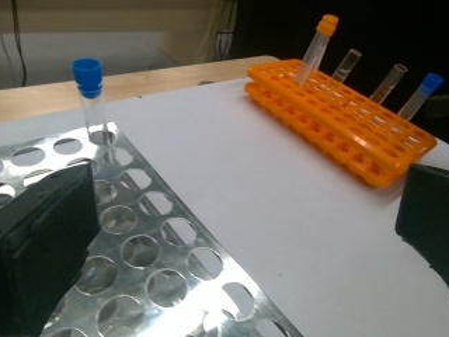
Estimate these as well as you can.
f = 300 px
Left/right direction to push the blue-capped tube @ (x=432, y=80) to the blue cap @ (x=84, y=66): left.
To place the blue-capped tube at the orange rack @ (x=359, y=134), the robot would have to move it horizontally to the left in the image.
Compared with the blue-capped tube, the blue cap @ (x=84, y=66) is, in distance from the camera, closer.
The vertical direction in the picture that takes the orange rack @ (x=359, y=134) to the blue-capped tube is up.
